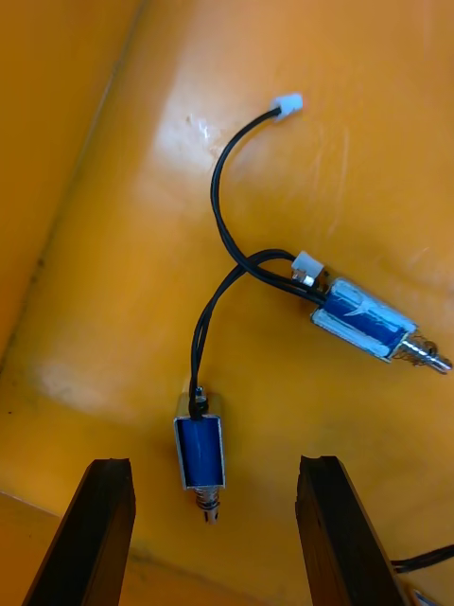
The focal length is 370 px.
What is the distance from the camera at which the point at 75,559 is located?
72mm

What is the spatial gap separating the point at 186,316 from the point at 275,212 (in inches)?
1.75

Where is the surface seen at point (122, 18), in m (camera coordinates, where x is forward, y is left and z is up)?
(0.099, 0.026, 0.074)

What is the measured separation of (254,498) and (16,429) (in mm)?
95

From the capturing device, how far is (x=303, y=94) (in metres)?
0.11

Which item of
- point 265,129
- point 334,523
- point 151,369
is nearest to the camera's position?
point 334,523

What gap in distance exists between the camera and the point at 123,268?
4.77 inches

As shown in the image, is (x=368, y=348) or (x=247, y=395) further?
(x=247, y=395)

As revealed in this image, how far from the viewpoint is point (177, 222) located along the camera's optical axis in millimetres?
117

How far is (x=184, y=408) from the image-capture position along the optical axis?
12.5 cm

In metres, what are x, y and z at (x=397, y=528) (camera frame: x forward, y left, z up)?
(0.146, -0.071, -0.093)

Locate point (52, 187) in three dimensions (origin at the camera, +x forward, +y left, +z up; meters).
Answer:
(0.108, 0.048, 0.031)

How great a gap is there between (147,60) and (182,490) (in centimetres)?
14.9

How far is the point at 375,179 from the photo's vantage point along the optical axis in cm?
11.2

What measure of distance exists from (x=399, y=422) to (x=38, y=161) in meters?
0.14

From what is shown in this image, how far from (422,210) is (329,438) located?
85 millimetres

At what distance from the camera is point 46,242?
119 mm

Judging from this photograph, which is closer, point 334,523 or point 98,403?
point 334,523

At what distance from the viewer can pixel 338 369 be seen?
129 millimetres

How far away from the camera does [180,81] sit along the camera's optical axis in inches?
4.21

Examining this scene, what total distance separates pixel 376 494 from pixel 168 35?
0.567 feet

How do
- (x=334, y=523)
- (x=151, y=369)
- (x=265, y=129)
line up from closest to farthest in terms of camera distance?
(x=334, y=523), (x=265, y=129), (x=151, y=369)

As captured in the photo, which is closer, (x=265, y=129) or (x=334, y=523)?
(x=334, y=523)
